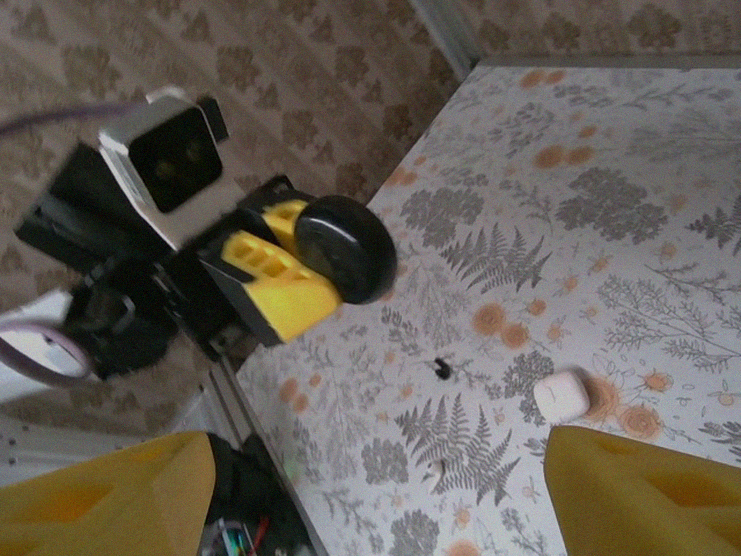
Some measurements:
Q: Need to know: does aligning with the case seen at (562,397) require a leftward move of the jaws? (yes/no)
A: No.
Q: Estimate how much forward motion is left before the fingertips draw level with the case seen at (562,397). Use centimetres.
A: Roughly 25.6 centimetres.
